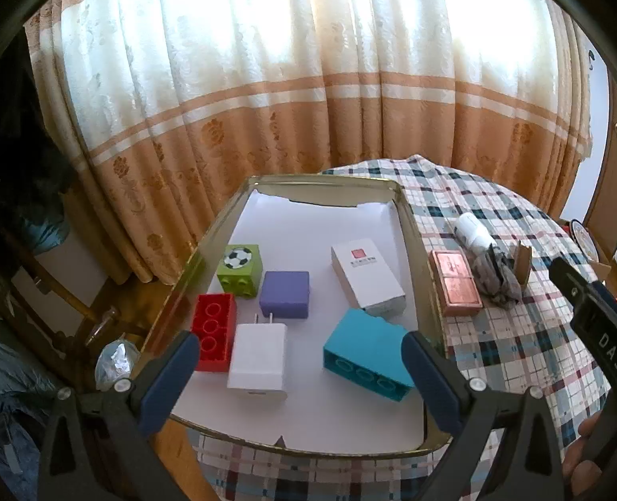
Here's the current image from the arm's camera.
Please tell me whether the point at (248,59) or the point at (253,362) is farther from the camera.
point at (248,59)
I'm wondering how far the point at (248,59) is from the point at (256,159). I need it in inches.
12.3
Give me the range from the camera to the point at (320,215). I need it in inches.
12.1
Along the viewing direction, how far away is the point at (337,429)? I need it in inches.
5.0
